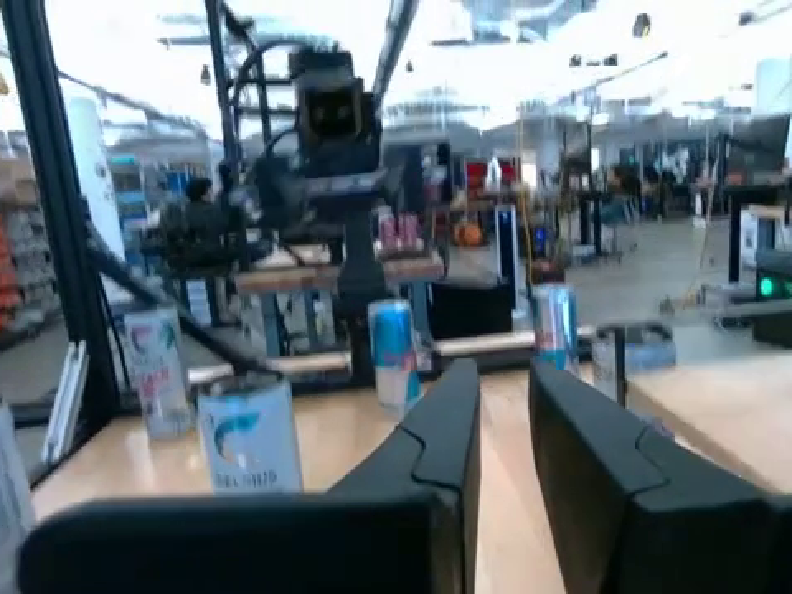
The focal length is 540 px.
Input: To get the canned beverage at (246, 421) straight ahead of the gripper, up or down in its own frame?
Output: Down.
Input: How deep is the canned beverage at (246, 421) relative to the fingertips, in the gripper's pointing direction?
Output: 0.171 m.
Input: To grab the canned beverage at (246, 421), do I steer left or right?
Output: Left.
